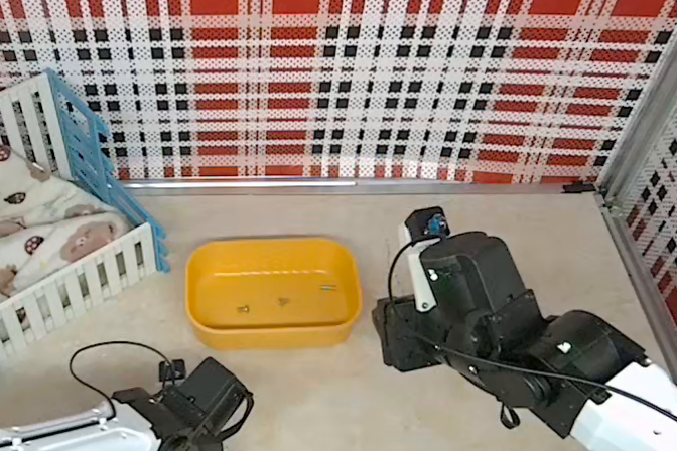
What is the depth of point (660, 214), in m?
1.16
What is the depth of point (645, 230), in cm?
119.9
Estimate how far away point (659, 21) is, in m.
1.04
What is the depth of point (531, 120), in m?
1.20
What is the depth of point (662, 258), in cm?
115.2
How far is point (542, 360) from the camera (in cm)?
52.0
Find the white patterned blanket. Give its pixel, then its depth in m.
(4, 219), 1.167 m
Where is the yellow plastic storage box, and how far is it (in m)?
(243, 293), 1.089 m
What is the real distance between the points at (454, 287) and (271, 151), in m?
0.72
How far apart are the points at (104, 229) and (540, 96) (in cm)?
70.6
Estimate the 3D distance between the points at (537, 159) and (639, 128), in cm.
15.6
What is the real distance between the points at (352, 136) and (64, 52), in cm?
48.3
